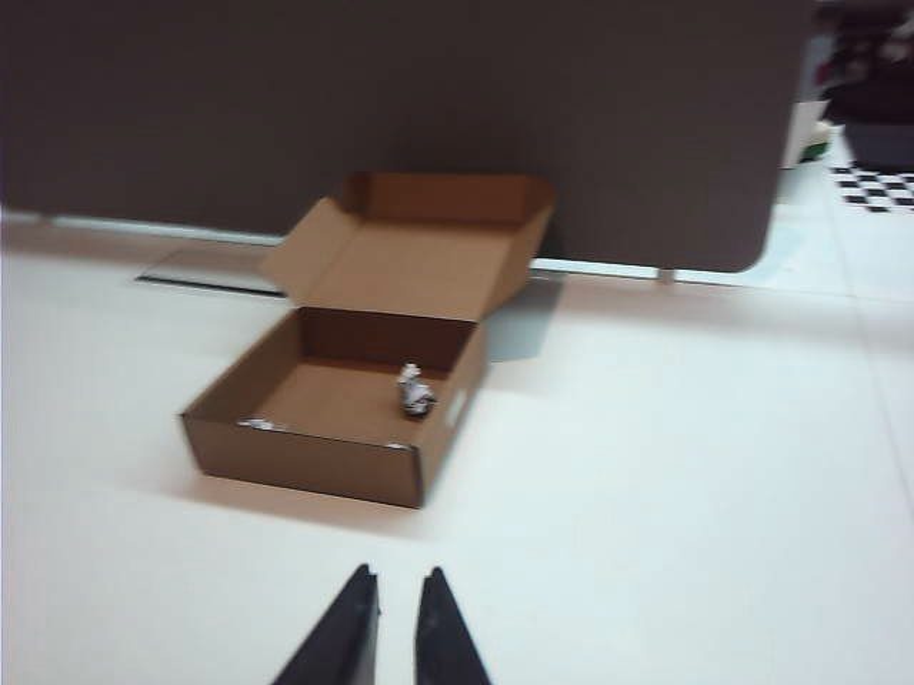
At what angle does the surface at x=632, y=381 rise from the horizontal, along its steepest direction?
0°
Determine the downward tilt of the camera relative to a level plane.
33°
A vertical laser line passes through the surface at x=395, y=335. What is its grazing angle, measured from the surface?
3°
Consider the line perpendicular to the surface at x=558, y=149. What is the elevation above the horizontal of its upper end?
2°
